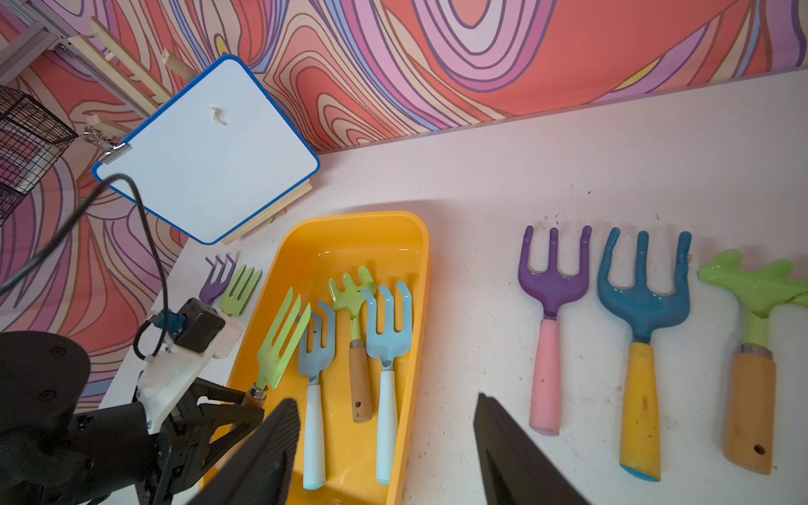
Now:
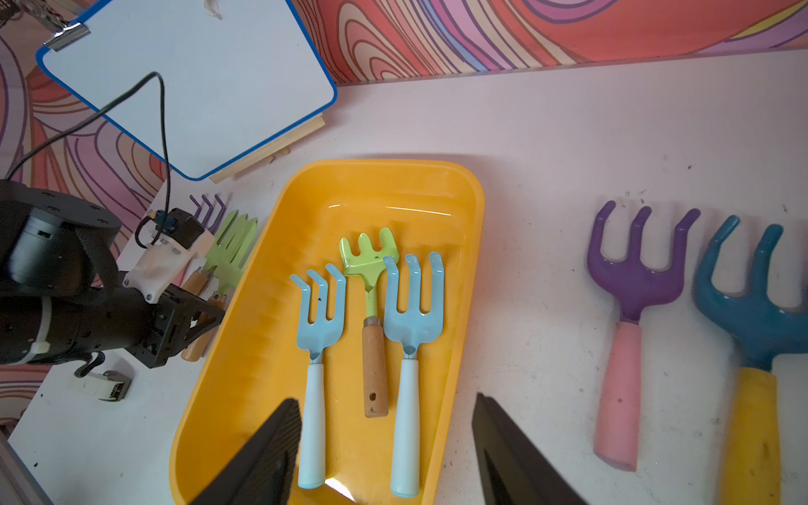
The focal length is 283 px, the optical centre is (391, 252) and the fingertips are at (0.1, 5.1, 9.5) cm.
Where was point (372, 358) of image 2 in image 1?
[356, 373]
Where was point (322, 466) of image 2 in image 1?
[322, 470]
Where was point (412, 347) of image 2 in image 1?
[388, 361]
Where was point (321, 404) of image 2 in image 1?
[319, 418]
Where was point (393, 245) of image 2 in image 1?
[370, 280]
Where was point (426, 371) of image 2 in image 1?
[400, 379]
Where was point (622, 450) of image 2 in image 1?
[546, 419]
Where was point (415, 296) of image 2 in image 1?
[390, 319]
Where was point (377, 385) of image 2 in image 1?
[362, 395]
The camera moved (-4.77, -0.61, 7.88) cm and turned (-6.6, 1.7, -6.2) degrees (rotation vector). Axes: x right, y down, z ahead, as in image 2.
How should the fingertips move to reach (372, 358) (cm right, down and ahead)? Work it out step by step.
Match in image 1: (356, 373)
Lens distortion: small
With the camera's turn undone = (356, 373) rotated by (6.6, -1.7, 6.2) degrees = (338, 332)
Parallax in x = 338 - 372 = -34 px
Pixels from centre = 338 - 391 = -53 px
Depth = (focal length * move right - pixels from centre * move ahead) / parallax = (283 * (-4.77) - (-53) * 7.88) / (-34) = (-1349.91 - (-417.64)) / (-34) = -932.27 / (-34) = 27.4 cm
Right of the camera: about -1.9 cm
Down from the camera: about 9.6 cm
From the fingertips = (right, down, depth) - fingertips = (-1.9, 9.6, 27.4) - (0.1, 5.1, 9.5) = (-2.0, 4.5, 17.9) cm
Is that point where the fingertips would close? no
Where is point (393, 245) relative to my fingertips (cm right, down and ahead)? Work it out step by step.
Match in image 1: (370, 280)
Lens distortion: small
With the camera's turn undone = (370, 280) rotated by (6.6, -1.7, 6.2) degrees = (361, 245)
Parallax in x = 361 - 393 = -32 px
Pixels from centre = 361 - 391 = -30 px
Depth = (focal length * move right - pixels from centre * move ahead) / parallax = (283 * (-4.77) - (-30) * 7.88) / (-32) = (-1349.91 - (-236.4)) / (-32) = -1113.51 / (-32) = 34.8 cm
Right of the camera = (x - centre x) * depth / focal length = (393 - 391) * 34.8 / 283 = 0.2 cm
Down from the camera = (y - centre y) * depth / focal length = (245 - 252) * 34.8 / 283 = -0.9 cm
From the fingertips = (right, down, depth) - fingertips = (0.2, -0.9, 34.8) - (0.1, 5.1, 9.5) = (0.1, -6.0, 25.3) cm
Is that point where the fingertips would close? no
